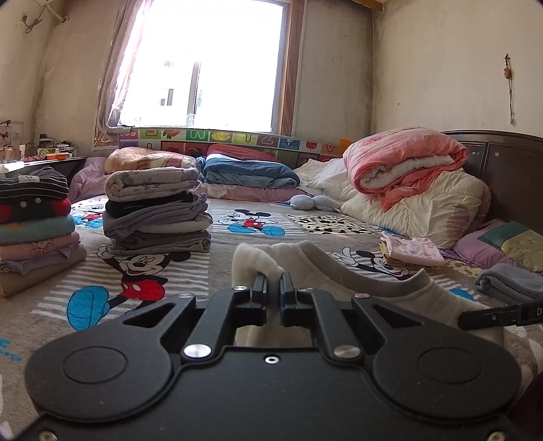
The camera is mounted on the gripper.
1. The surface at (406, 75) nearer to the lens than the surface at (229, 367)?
no
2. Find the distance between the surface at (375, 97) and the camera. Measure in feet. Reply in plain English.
It's about 6.3 ft away.
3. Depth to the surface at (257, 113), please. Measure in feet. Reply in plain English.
About 6.3 ft from the camera.
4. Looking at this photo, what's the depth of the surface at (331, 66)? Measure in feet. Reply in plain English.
About 5.9 ft from the camera.
